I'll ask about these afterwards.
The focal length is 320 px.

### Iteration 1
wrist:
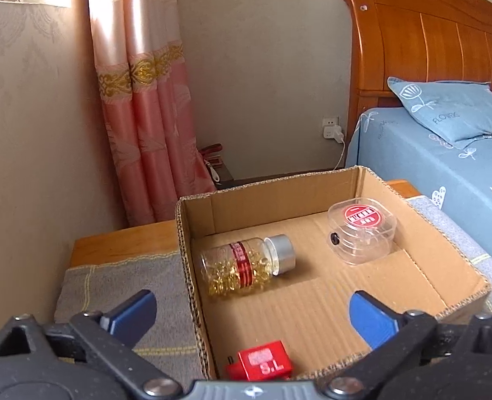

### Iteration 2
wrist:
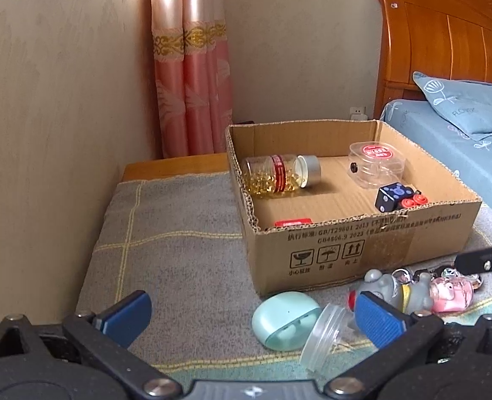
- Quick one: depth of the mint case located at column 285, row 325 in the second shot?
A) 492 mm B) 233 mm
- B
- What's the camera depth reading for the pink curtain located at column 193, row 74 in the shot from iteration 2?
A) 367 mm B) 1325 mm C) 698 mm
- C
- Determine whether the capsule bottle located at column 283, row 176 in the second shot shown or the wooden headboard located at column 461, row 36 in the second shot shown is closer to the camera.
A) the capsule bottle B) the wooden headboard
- A
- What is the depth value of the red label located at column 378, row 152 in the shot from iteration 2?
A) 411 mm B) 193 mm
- A
